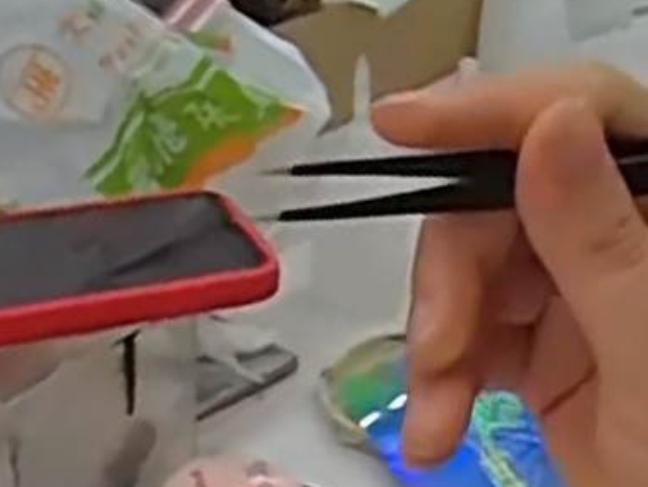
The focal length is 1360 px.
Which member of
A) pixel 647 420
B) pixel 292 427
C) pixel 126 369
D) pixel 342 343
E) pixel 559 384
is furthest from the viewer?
pixel 342 343

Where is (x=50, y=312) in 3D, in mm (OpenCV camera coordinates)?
(-85, 22, 422)

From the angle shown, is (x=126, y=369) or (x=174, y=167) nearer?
(x=126, y=369)

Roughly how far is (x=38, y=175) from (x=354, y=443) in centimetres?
17.1

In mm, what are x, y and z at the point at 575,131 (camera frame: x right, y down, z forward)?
(44, -20, 242)

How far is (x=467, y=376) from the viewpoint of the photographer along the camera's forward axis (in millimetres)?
262

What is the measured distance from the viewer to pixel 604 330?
0.813ft

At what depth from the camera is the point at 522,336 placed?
0.981ft

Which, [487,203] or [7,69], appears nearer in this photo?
[487,203]

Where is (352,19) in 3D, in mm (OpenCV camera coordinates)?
(16, -129, 785)

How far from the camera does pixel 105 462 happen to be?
17.76 inches

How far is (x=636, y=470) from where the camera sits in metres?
0.257

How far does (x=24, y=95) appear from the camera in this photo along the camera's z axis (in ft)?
1.800

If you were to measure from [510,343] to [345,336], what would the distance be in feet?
0.922

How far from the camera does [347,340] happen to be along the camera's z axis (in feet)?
1.899

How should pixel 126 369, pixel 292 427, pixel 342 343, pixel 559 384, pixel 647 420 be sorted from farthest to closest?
1. pixel 342 343
2. pixel 292 427
3. pixel 126 369
4. pixel 559 384
5. pixel 647 420

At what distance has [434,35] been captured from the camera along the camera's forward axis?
0.833 meters

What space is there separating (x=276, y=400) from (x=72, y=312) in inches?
5.40

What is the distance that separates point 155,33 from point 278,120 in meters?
0.082

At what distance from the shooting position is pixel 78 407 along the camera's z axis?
1.454ft

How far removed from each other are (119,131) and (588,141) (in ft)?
1.086

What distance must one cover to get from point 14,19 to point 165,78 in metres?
0.066
